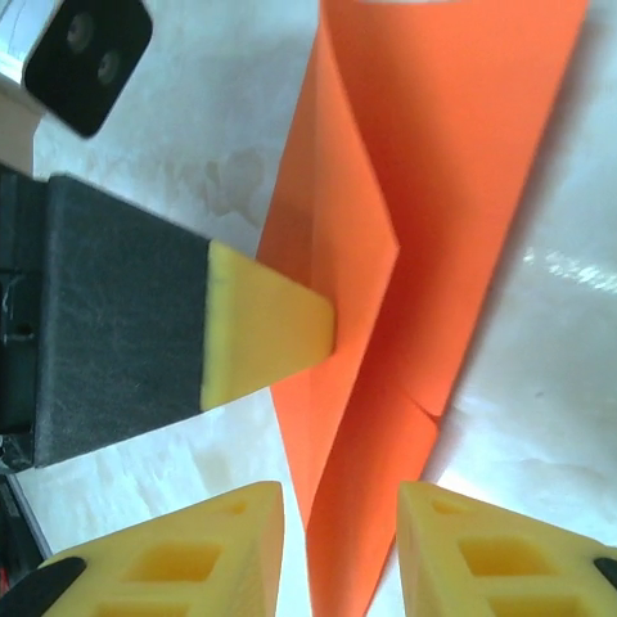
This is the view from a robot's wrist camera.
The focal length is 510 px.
[request] How much approach distance remains between the fingertips and the orange paper at column 424, row 103? Report lengths in cm. Reply in plain English.
[reply] Counting only the direction the gripper points, the orange paper at column 424, row 103 is ahead of the jaw tips by 7.5 cm.
[request] Which way in the onboard image, up or down, gets the tool pointing at the orange paper at column 424, row 103? Reply in plain English.
[reply] Per the wrist feed, pointing the jaws at the orange paper at column 424, row 103 needs a move up.
[request] Horizontally speaking, is the orange paper at column 424, row 103 right of the tool tip?
[reply] Yep.
